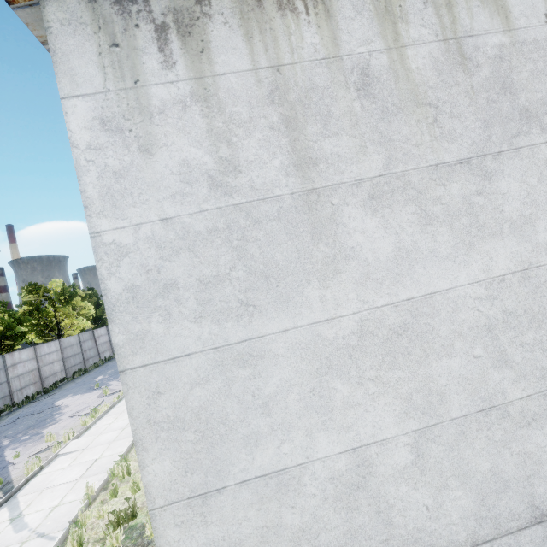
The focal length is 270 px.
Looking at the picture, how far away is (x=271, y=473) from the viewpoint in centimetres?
271

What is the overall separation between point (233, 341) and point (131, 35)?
330cm

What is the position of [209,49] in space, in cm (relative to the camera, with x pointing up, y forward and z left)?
(236, 287, 67)

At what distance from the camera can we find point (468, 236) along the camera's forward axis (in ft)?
9.94

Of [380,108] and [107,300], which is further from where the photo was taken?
[380,108]

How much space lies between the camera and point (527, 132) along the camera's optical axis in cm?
316

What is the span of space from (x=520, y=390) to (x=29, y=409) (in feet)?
80.7

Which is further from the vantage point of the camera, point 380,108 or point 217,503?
point 380,108

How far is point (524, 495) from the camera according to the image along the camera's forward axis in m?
2.94

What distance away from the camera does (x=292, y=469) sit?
2.73 metres

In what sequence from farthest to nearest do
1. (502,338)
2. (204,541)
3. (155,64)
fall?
(502,338) > (155,64) > (204,541)

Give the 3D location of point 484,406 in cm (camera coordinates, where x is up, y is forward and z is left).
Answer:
(-143, 295, -227)

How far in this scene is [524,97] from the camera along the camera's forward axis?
3180mm

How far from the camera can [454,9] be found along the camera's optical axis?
10.3ft

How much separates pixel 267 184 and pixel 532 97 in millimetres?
3290

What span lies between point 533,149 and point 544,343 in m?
2.20

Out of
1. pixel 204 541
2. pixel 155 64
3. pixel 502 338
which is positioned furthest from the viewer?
pixel 502 338

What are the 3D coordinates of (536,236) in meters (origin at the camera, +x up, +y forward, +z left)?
(0.42, 3.10, -2.98)

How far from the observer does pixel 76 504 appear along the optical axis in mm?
7070

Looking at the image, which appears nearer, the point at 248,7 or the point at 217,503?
the point at 217,503

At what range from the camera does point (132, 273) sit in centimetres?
269

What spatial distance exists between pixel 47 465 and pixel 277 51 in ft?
45.1

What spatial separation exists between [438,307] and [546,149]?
2276mm
